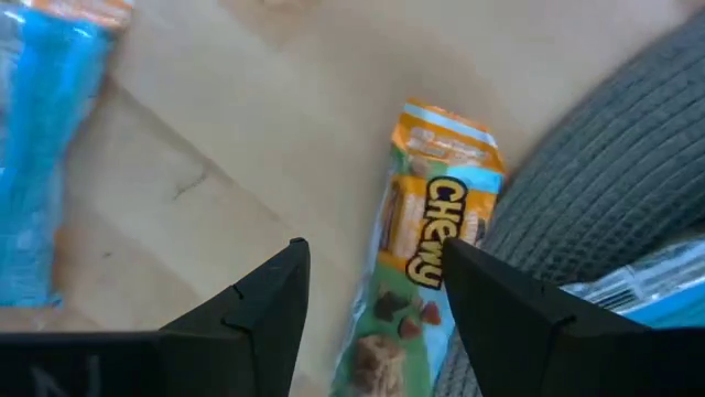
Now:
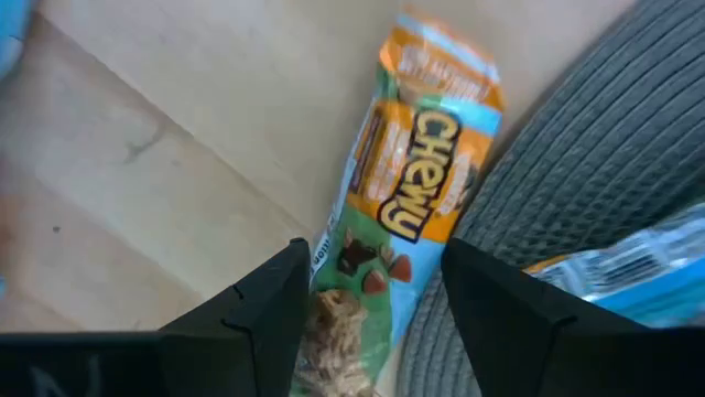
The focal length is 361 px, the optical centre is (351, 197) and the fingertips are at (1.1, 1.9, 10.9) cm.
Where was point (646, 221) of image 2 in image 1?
[630, 257]
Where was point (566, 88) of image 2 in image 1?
[556, 142]
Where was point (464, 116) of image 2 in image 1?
[469, 180]
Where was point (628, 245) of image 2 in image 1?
[610, 280]
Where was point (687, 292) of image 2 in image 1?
[667, 321]
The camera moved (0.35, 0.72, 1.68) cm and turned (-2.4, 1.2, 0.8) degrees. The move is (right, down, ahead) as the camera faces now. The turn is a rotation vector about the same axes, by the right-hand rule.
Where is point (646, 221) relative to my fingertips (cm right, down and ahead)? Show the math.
Match in image 1: (630, 257)
Lens distortion: small
Corrected for the turn = (630, 257) rotated by (2.4, -1.2, -0.8) degrees = (617, 237)
Disparity in x = 617 - 646 = -29 px
Pixels from centre = 617 - 351 = 266 px
Depth = (focal length * move right - pixels from centre * move ahead) / disparity = (361 * 0.35 - 266 * 1.68) / (-29) = (126.35 - 446.88) / (-29) = -320.53 / (-29) = 11.1 cm
Right of the camera = (x - centre x) * depth / focal length = (646 - 351) * 11.1 / 361 = 9.1 cm
Down from the camera = (y - centre y) * depth / focal length = (221 - 197) * 11.1 / 361 = 0.7 cm
Offset = (right, down, depth) - fingertips = (9.1, 0.7, 11.1) - (1.1, 1.9, 10.9) = (8.0, -1.2, 0.2) cm
Between the fingers? no
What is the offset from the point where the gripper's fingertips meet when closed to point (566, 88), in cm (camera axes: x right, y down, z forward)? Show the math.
Match in image 1: (556, 142)
Lens distortion: small
Corrected for the turn = (556, 142) rotated by (2.4, -1.2, -0.8) degrees = (547, 124)
Disparity in y = 124 - 88 = 36 px
Pixels from centre = 124 - 197 = -73 px
Depth = (focal length * move down - pixels from centre * move ahead) / disparity = (361 * 0.72 - (-73) * 1.68) / 36 = (259.92 - (-122.64)) / 36 = 382.56 / 36 = 10.6 cm
Right of the camera = (x - centre x) * depth / focal length = (566 - 351) * 10.6 / 361 = 6.3 cm
Down from the camera = (y - centre y) * depth / focal length = (88 - 197) * 10.6 / 361 = -3.2 cm
Offset = (right, down, depth) - fingertips = (6.3, -3.2, 10.6) - (1.1, 1.9, 10.9) = (5.2, -5.1, -0.3) cm
Between the fingers? no
